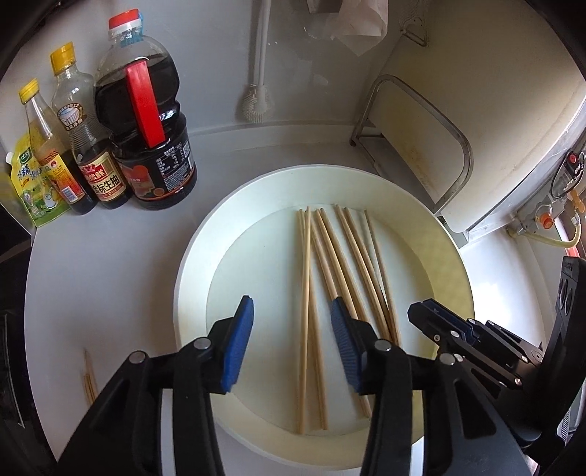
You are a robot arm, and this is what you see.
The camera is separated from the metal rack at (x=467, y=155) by 17.7 cm.
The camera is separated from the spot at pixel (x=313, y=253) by 24.4 cm.
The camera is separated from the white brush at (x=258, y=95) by 26.2 cm.
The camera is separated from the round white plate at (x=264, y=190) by 22.5 cm.
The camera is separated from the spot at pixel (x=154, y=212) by 27.0 cm.
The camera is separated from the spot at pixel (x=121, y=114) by 14.5 cm.
